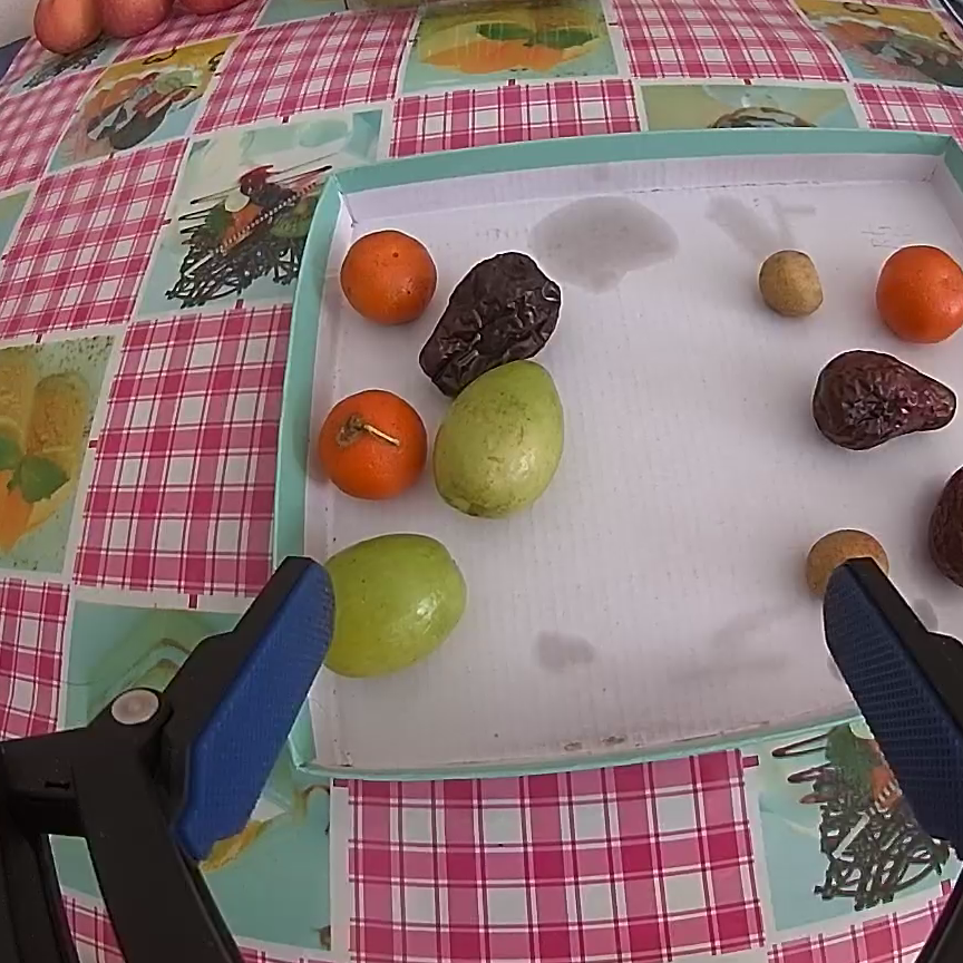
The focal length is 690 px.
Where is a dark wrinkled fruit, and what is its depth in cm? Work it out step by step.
Location: (499, 315)
Endpoints: (433, 382), (543, 272)
Span in the image = √((543 - 433)² + (382 - 272)²) = 156 px
True span ≈ 5.4 cm
Depth = focal length · true span / span in the image = 690 · 5.4 / 156 = 23.9 cm
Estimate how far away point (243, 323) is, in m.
0.27
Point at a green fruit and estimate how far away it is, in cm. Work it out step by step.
Location: (499, 441)
Endpoints: (497, 368), (497, 516)
Span in the image = 516 - 368 = 148 px
True span ≈ 4.6 cm
Depth = focal length · true span / span in the image = 690 · 4.6 / 148 = 21.4 cm
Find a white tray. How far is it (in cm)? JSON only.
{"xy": [642, 613], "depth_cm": 20.7}
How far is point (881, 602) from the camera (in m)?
0.09
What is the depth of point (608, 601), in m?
0.21
